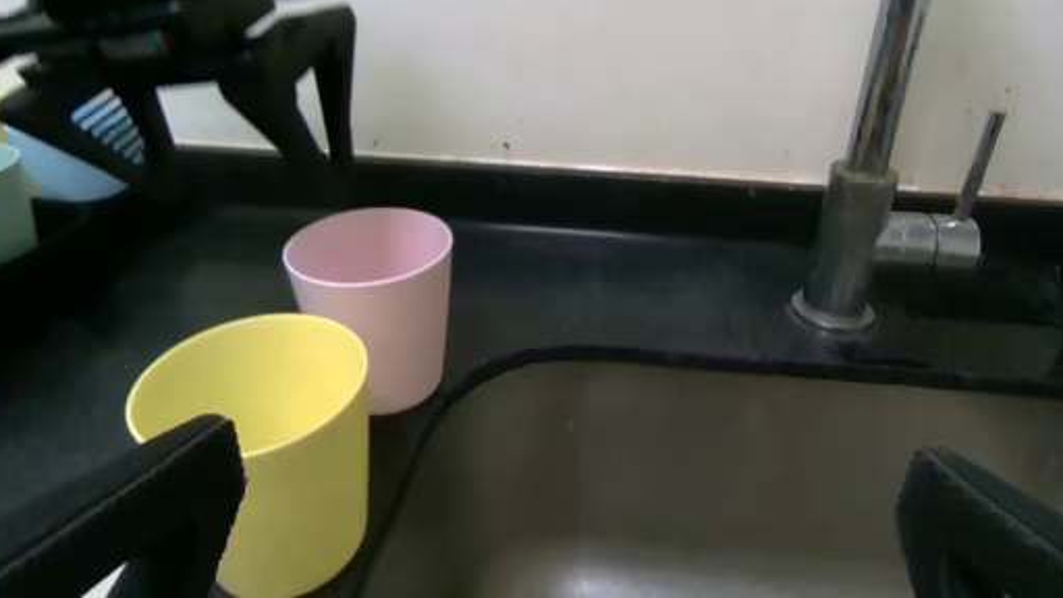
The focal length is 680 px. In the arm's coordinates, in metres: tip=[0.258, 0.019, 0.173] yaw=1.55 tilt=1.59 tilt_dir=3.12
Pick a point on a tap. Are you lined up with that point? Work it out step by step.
Tap: at (885, 100)
Where the gripper would land, going straight down: below the picture
Error right in the picture ≈ 0.159 m
Error up in the picture ≈ 0.275 m
Picture right, in the arm's axes = (cos(yaw), sin(yaw)) = (cos(1.55), sin(1.55)) = (0.021, 1.000)
Picture up, in the arm's axes = (-sin(yaw), cos(yaw)) = (-1.000, 0.021)
Move = error right × picture right + error up × picture up = 0.159 × (0.021, 1.000) + 0.275 × (-1.000, 0.021) = (-0.272, 0.165) m
New position = tip + move = (0.258, 0.019) + (-0.272, 0.165) = (-0.014, 0.184) m
Distance to move = √((-0.272)² + 0.165²) = 0.318 m
Lined up (within 0.02 m)? 0.318 ≥ 0.02, so no
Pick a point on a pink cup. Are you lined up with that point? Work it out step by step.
Pink cup: at (376, 322)
Where the gripper would land, going straight down: below the picture
Error right in the picture ≈ -0.088 m
Error up in the picture ≈ 0.171 m
Picture right, in the arm's axes = (cos(yaw), sin(yaw)) = (cos(1.55), sin(1.55)) = (0.021, 1.000)
Picture up, in the arm's axes = (-sin(yaw), cos(yaw)) = (-1.000, 0.021)
Move = error right × picture right + error up × picture up = -0.088 × (0.021, 1.000) + 0.171 × (-1.000, 0.021) = (-0.173, -0.084) m
New position = tip + move = (0.258, 0.019) + (-0.173, -0.084) = (0.085, -0.065) m
Distance to move = √((-0.173)² + (-0.084)²) = 0.192 m
Lined up (within 0.02 m)? 0.192 ≥ 0.02, so no
